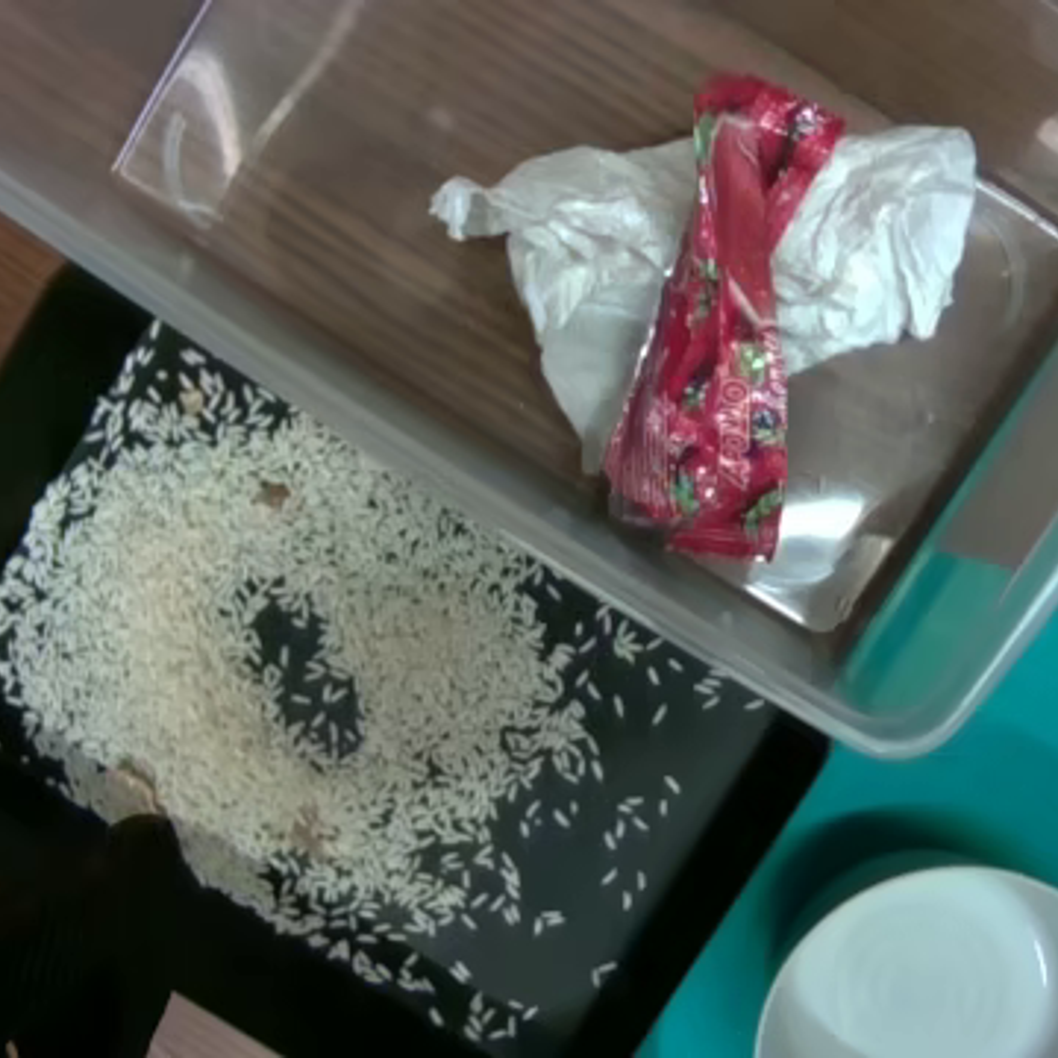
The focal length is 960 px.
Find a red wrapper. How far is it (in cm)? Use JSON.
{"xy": [695, 465], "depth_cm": 27.0}
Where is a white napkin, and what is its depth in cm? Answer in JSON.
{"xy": [592, 207], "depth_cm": 26.0}
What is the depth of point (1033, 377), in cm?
31.3
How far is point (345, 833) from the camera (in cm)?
32.3
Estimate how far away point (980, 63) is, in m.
0.316
